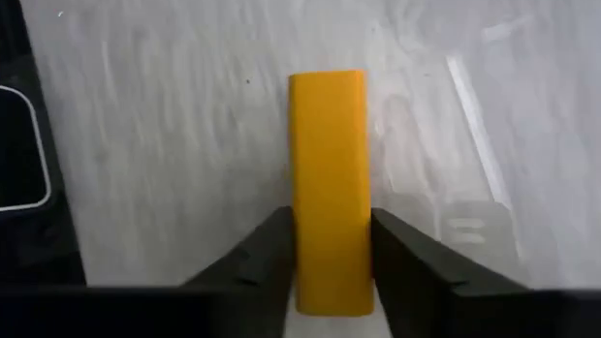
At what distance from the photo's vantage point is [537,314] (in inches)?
1.59

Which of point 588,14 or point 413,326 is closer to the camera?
point 413,326

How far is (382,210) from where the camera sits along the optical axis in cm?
10.0

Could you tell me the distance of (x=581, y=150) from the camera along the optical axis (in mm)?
97

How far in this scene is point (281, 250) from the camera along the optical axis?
75 mm

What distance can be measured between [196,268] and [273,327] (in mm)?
51

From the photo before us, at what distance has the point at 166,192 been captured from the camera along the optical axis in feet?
0.364

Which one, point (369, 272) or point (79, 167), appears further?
point (79, 167)

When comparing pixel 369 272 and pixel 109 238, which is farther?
pixel 109 238

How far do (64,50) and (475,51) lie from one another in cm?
14.2

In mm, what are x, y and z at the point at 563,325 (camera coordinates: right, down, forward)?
(31, 18, 37)

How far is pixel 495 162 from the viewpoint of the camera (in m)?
0.099

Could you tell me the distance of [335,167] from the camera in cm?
9.3

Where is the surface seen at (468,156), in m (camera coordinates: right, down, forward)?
(0.053, -0.004, 0.100)

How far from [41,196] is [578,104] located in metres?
0.176

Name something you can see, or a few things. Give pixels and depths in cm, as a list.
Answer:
- bright yellow block [330, 188]: 9.3 cm

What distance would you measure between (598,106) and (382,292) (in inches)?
3.42

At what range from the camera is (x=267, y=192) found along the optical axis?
0.351ft
